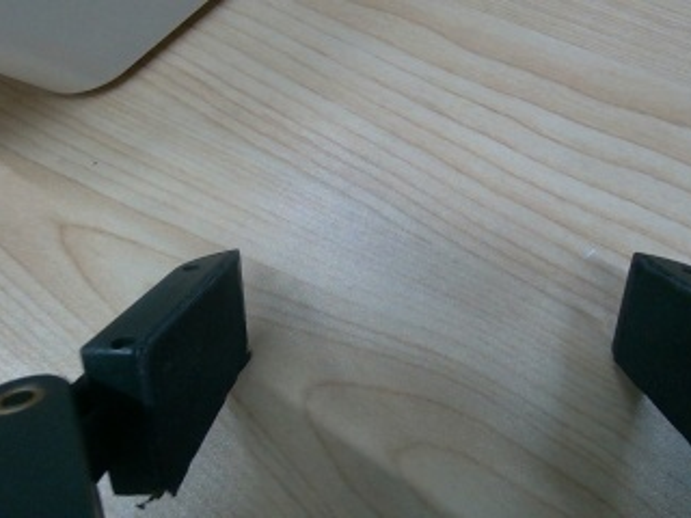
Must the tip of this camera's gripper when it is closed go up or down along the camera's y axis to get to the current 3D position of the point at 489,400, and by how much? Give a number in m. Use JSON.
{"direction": "down", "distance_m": 0.022}

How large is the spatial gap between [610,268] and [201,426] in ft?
0.301

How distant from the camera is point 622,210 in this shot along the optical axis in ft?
0.364

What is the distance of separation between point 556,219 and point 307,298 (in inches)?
2.49

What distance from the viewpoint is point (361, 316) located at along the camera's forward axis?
4.11 inches

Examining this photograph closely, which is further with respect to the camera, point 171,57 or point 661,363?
point 171,57

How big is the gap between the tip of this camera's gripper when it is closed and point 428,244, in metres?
0.010

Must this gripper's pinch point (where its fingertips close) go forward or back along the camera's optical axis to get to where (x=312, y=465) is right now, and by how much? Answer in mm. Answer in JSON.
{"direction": "back", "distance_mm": 20}

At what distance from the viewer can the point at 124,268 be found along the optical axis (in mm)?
116

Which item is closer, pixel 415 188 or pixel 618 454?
pixel 618 454

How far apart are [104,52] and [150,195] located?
0.046 m

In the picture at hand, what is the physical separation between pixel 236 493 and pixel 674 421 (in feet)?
0.257

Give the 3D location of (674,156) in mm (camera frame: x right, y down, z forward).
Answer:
(88, -27, 117)

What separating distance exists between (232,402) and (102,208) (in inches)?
2.48

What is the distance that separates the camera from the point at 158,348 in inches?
2.46

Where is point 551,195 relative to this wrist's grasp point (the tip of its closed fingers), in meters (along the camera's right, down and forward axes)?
(0.034, -0.023, 0.004)

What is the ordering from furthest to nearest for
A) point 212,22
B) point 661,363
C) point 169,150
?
1. point 212,22
2. point 169,150
3. point 661,363

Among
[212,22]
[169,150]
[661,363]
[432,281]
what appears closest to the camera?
[661,363]

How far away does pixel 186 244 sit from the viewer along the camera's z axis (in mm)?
117

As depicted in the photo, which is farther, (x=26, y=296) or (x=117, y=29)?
(x=117, y=29)

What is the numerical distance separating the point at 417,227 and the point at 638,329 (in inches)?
2.07

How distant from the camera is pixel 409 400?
0.095m

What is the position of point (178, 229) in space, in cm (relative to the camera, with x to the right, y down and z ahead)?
(-4.1, -0.7, 12.0)

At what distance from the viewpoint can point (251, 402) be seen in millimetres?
98

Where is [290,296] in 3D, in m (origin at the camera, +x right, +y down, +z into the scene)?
(-0.012, 0.009, 0.108)

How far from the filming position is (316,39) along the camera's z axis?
149 mm

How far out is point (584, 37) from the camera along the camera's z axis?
0.463ft
